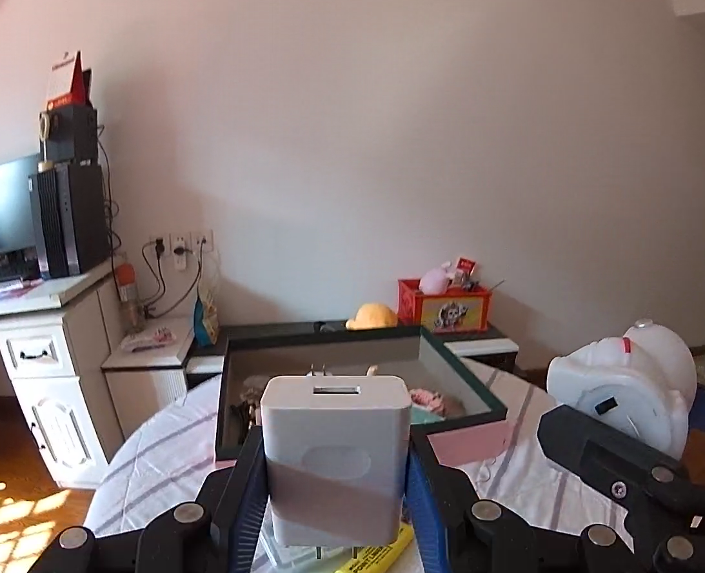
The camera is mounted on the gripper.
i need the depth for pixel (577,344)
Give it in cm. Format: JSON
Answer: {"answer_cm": 192}
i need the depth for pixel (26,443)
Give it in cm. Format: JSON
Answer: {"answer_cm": 120}
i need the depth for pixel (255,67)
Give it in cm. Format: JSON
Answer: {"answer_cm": 132}
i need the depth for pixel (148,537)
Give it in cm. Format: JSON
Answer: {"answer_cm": 6}
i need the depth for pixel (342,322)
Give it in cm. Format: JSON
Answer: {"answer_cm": 155}
